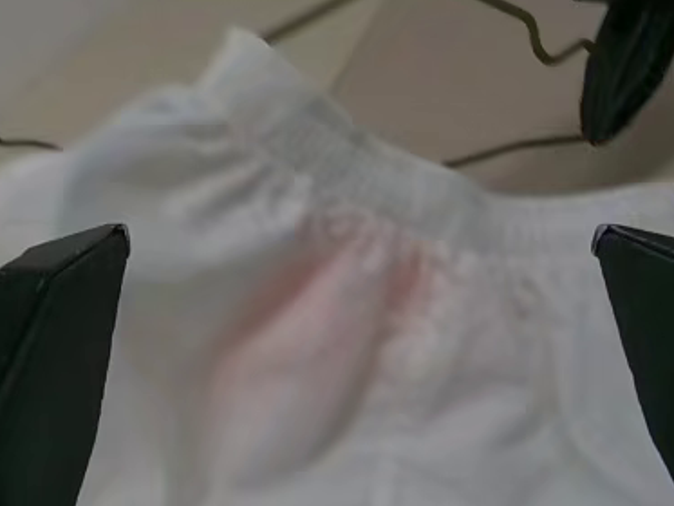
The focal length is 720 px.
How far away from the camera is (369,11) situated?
72.2 centimetres

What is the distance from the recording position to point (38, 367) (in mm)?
69

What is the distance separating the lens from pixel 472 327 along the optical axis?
347mm

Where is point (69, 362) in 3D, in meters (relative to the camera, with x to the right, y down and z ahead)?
(-0.030, 0.012, 0.078)

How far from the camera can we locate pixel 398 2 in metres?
0.722

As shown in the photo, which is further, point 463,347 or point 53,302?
point 463,347

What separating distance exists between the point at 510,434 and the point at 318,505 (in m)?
0.086

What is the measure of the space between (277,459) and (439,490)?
74mm

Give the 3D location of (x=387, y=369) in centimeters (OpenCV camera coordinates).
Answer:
(2.3, 5.5, 34.0)

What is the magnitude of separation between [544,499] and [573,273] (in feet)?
0.400

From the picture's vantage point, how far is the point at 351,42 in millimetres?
680

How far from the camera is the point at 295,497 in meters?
0.309

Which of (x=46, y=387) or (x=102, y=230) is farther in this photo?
(x=102, y=230)

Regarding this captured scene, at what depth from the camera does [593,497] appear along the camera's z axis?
0.279 meters

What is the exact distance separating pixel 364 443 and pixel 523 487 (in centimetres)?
7.0

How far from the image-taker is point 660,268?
3.61 inches
